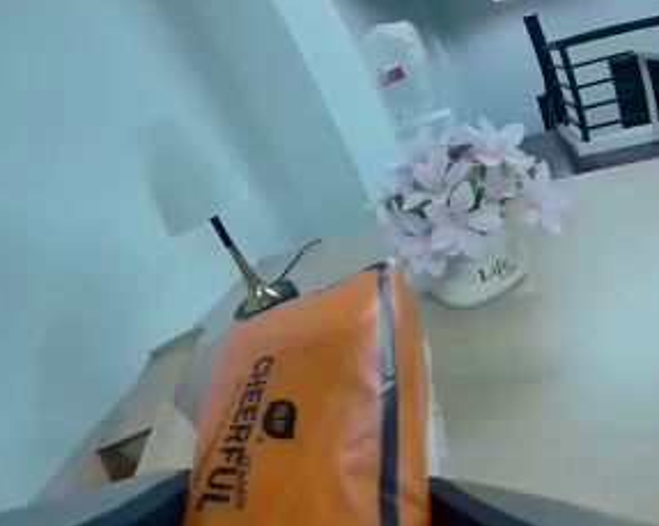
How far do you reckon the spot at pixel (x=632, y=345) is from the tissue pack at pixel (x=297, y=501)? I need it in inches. 12.5 inches
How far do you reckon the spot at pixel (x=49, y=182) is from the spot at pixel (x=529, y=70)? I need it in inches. 217.9 inches
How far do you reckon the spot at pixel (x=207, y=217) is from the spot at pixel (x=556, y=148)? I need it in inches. 148.1 inches
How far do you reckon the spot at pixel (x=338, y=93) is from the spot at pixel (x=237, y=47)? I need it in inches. 13.8 inches
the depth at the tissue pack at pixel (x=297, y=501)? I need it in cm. 8.3 centimeters
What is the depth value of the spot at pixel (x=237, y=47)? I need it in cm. 99.6 centimeters
